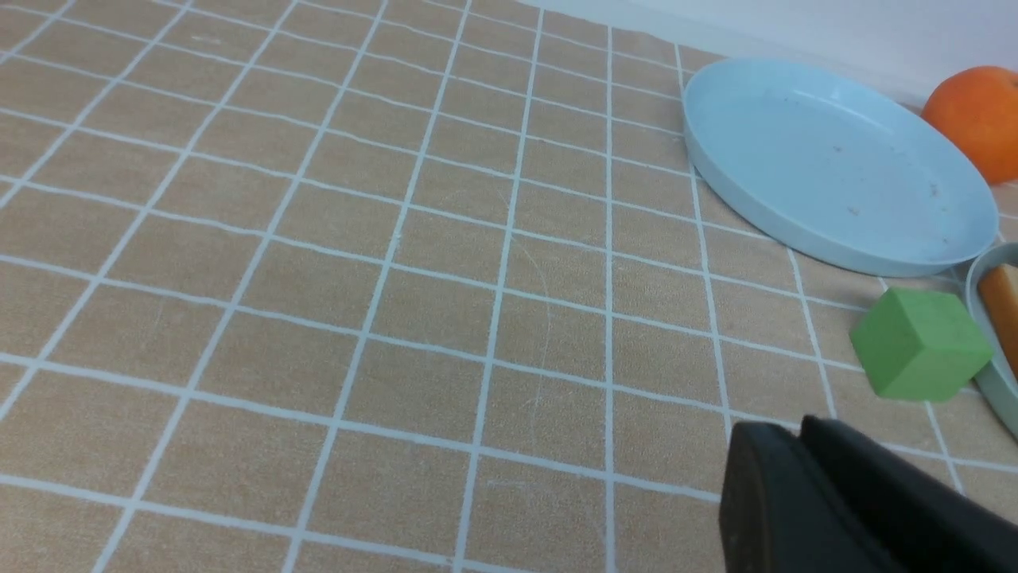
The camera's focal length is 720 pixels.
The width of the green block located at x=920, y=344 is 5 cm.
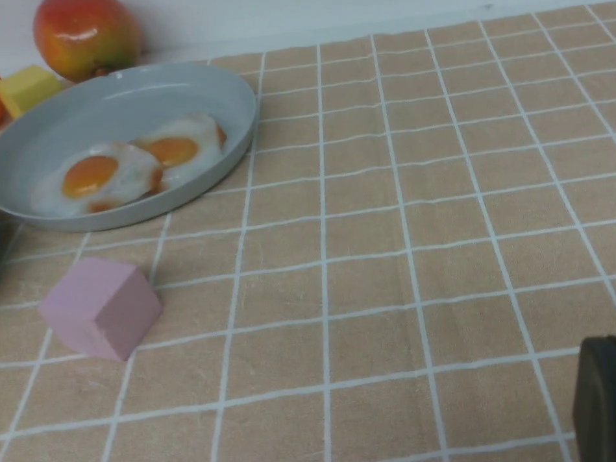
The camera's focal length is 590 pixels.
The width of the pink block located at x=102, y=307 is 5 cm.
